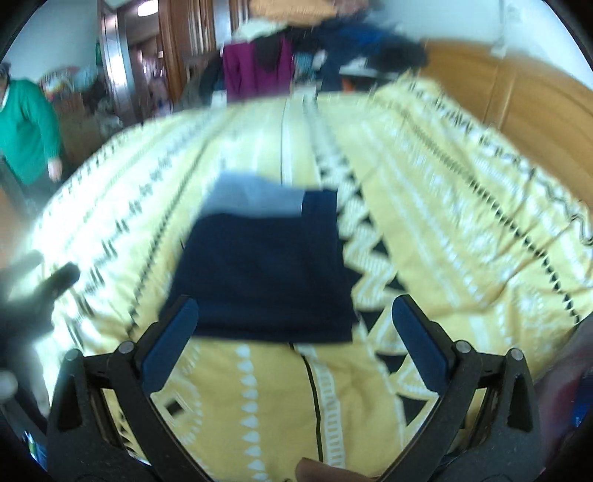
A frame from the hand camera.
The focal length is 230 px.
Between the spot at (459, 132) and the spot at (381, 74), the nearer to the camera turns out to be the spot at (459, 132).
Between the spot at (426, 182) and the spot at (434, 254), the nearer to the camera turns out to be the spot at (434, 254).
Between the spot at (385, 224) and the spot at (234, 440), the nearer to the camera turns out to be the spot at (234, 440).
The z-distance from the camera to the spot at (345, 307) is 11 inches.
The vector from the spot at (434, 254) to the spot at (345, 307) has a length of 9 inches.
